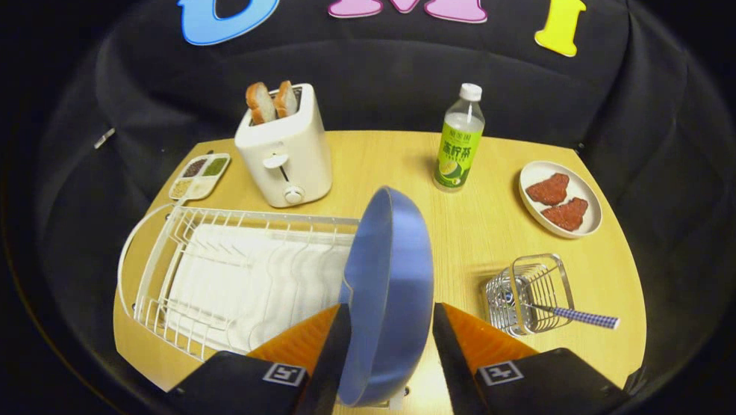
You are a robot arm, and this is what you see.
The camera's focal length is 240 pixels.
1. How much further from the lens than the surface at (307,233) is the surface at (540,168)?
5.7 cm.
2. What's the distance to the counter near (375,155) from the camera position?
50.7 cm.
3. distance camera the surface at (586,112)
50.7 cm.
4. Estimate the distance between the camera and the surface at (251,90).
32.5 cm.
